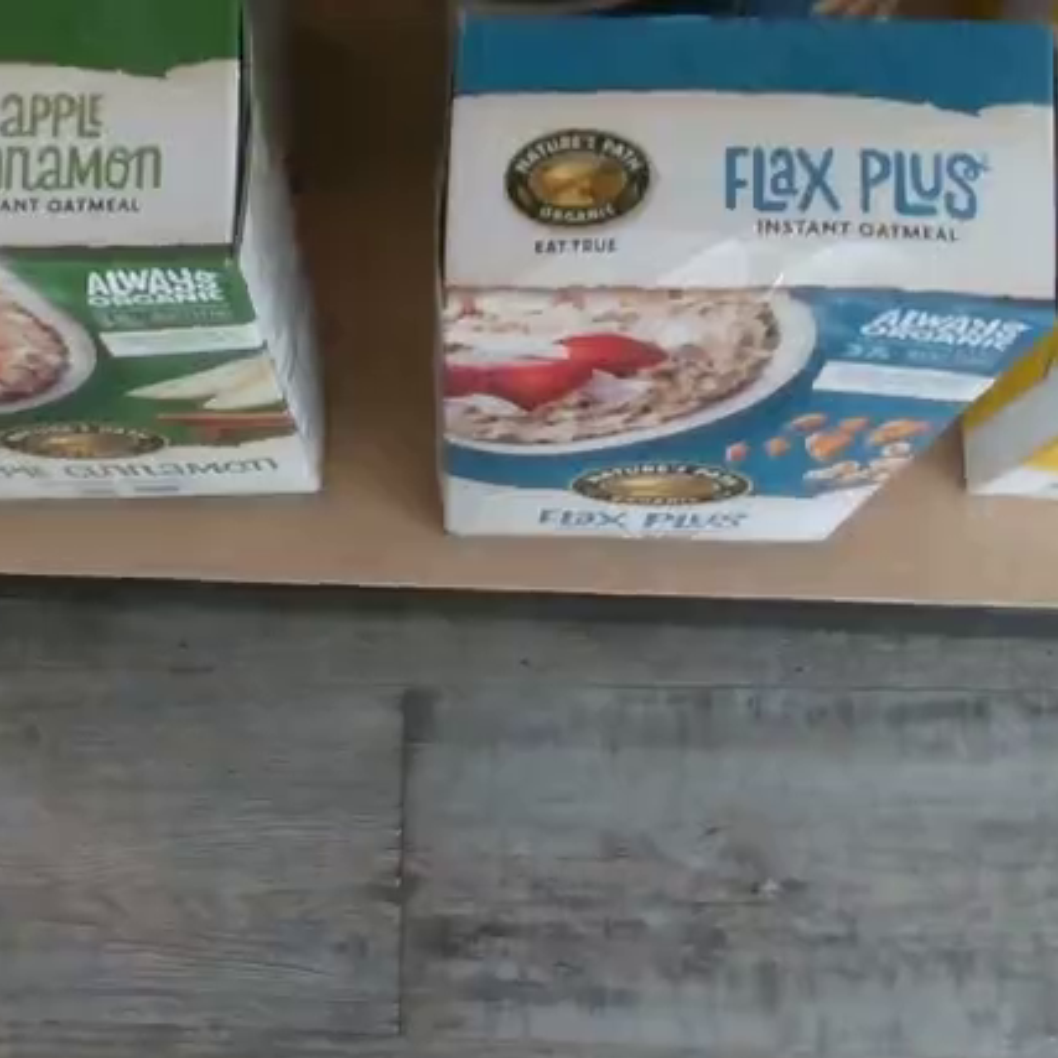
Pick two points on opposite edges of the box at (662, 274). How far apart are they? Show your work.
Actual size ≈ 12.1 cm
Endpoints: (444, 270), (1056, 283)
Apparent size = √((1056 - 444)² + (283 - 270)²) = 612 px
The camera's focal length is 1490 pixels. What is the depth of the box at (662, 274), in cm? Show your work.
Depth = focal length · actual size / apparent size = 1490 · 12.1 / 612 = 29.5 cm
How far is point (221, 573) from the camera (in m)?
0.513
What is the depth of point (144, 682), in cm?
59.0
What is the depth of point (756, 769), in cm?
56.3
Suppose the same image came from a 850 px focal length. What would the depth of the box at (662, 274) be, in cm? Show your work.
Depth = focal length · actual size / apparent size = 850 · 12.1 / 612 = 16.8 cm
